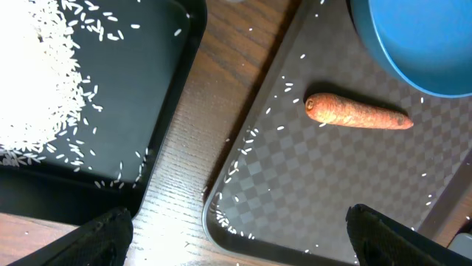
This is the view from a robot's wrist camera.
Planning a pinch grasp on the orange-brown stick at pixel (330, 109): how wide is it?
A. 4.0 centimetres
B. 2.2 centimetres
B
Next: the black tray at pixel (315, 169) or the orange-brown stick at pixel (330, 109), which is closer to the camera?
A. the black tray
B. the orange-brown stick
B
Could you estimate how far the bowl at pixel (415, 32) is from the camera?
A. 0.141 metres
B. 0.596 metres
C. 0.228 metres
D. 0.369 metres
C
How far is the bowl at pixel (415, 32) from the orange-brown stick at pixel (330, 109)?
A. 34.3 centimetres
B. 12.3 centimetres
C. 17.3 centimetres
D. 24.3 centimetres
B
